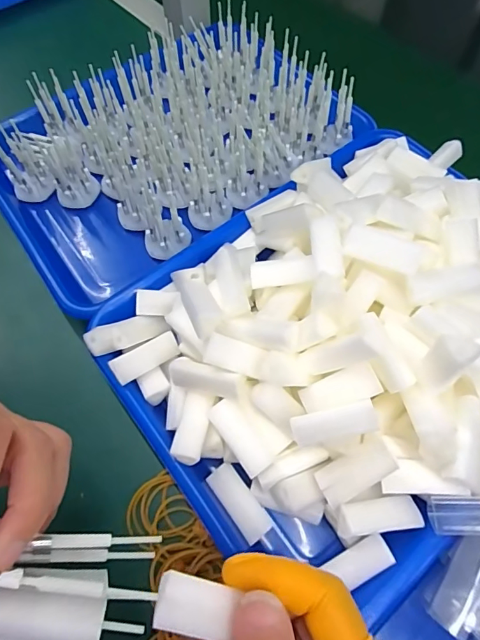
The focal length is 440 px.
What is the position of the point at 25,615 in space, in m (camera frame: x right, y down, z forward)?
(-0.081, 0.107, 0.176)

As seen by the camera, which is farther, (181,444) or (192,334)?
(192,334)

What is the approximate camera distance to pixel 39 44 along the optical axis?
534 mm

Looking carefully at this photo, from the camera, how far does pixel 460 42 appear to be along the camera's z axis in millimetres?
1221

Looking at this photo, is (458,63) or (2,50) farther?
(458,63)

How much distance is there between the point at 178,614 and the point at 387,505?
0.455 ft

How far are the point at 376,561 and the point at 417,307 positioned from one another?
0.144 meters

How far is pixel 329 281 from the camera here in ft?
0.811

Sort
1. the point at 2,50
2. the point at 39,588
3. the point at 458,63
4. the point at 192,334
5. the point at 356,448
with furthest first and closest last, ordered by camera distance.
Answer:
the point at 458,63, the point at 2,50, the point at 192,334, the point at 356,448, the point at 39,588

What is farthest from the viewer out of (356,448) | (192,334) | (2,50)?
(2,50)

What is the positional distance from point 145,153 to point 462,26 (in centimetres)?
128.6

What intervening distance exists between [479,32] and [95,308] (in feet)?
4.643

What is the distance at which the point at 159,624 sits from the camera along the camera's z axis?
181 millimetres

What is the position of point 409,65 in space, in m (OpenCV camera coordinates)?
(0.528, -0.810, 1.307)

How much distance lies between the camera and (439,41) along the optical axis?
48.79 inches

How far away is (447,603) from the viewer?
0.863 feet

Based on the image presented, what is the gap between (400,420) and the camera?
10.81 inches

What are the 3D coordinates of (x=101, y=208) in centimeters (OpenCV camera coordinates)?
(-13.0, -10.9, 39.4)

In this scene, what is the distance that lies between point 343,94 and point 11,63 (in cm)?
43.4

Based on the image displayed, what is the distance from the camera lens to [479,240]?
0.275 metres

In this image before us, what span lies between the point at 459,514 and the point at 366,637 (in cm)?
11.9

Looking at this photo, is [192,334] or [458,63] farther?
[458,63]

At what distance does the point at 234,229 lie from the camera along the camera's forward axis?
354mm
